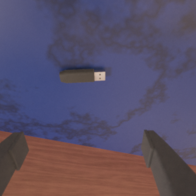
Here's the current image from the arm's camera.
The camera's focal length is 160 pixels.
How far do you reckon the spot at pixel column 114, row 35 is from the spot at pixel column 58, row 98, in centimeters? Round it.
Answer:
11 centimeters
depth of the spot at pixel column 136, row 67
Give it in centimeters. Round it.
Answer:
18 centimeters
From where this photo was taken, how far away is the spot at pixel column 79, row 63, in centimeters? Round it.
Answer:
17 centimeters
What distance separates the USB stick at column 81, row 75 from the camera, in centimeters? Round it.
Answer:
17 centimeters
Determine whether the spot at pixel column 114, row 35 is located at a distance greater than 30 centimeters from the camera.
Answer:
no
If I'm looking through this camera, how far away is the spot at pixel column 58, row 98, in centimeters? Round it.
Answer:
21 centimeters
